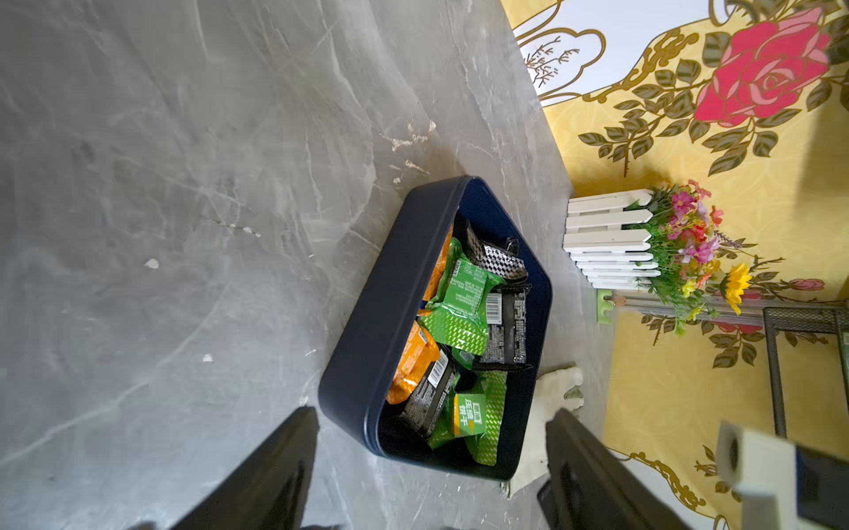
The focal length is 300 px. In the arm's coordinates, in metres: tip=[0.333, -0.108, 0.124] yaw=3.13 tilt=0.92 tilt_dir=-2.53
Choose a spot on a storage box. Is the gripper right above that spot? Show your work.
Storage box: at (355, 385)
Where the gripper would land: (282, 350)
Offset right in the picture ~ 0.024 m
Offset up in the picture ~ -0.016 m
Picture right, in the arm's axes = (cos(yaw), sin(yaw)) = (cos(3.13), sin(3.13)) = (-1.000, 0.012)
Picture up, in the arm's axes = (-sin(yaw), cos(yaw)) = (-0.012, -1.000)
Move = offset right * picture right + offset up * picture up = 0.024 * (-1.000, 0.012) + (-0.016) * (-0.012, -1.000) = (-0.024, 0.016) m
New position = tip + move = (0.333, -0.108) + (-0.024, 0.016) = (0.309, -0.092) m
Distance to move = sqrt((-0.024)**2 + 0.016**2) = 0.029 m
Lined up (within 0.02 m)? 0.029 >= 0.02, so no
